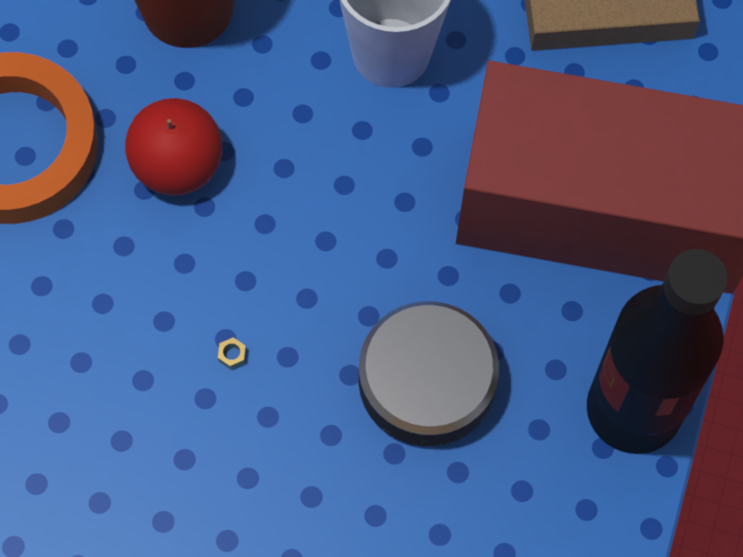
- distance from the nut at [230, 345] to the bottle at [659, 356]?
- 0.29 metres
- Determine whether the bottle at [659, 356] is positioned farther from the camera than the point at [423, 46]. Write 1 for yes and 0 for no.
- 0
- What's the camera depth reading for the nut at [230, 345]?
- About 1.24 metres.
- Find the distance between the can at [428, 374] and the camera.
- Roughly 1.21 metres.
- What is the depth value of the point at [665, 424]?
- It's 1.17 metres away.
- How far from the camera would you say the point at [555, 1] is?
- Roughly 1.31 metres.
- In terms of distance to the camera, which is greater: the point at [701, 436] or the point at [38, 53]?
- Looks like the point at [701, 436].
